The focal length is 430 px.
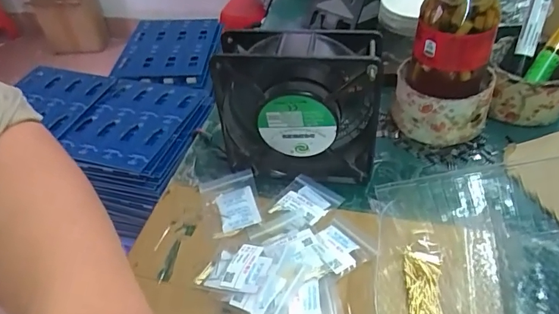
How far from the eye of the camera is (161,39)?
0.80 meters

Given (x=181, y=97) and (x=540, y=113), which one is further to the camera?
(x=181, y=97)

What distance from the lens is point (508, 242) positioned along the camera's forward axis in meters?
0.31

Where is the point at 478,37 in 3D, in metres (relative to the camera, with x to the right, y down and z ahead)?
(0.151, -0.091, 0.326)

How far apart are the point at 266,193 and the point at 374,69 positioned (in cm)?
14.1

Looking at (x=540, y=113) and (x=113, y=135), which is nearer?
(x=540, y=113)

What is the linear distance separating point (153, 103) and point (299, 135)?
0.39 metres

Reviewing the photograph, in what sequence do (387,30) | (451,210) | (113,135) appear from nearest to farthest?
(451,210), (387,30), (113,135)

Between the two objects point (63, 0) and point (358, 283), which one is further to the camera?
point (63, 0)

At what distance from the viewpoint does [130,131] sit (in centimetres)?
62.0

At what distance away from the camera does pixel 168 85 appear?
0.72m

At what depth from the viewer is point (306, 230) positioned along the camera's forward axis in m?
0.32

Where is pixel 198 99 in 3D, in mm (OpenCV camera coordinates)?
(-126, -91, 669)

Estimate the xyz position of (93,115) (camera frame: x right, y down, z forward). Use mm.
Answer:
(-285, -63, 655)

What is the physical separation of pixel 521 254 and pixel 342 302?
13.4 cm

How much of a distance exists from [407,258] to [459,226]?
52 millimetres

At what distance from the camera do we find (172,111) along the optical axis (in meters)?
0.63

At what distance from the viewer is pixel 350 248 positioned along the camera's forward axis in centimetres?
30.2

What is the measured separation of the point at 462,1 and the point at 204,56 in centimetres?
52.8

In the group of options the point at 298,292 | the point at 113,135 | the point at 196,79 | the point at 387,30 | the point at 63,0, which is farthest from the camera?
the point at 63,0

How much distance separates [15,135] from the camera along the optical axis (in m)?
0.29

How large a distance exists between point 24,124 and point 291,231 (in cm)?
20.4

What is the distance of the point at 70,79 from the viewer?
722mm
